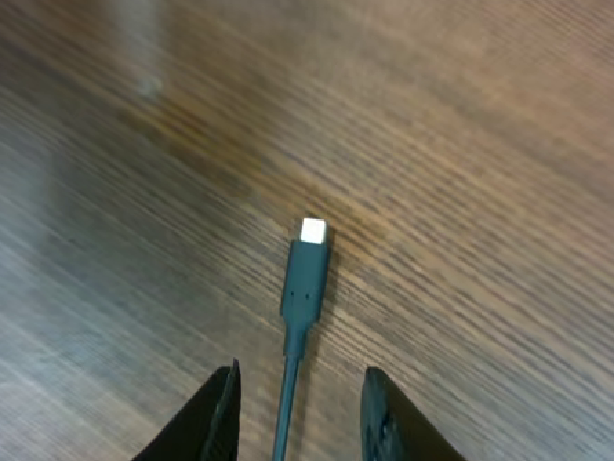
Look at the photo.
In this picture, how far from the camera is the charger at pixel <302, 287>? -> about 13.0 cm
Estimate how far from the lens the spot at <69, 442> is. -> about 14.2 cm
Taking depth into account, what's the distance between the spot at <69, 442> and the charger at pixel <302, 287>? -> about 9.2 cm
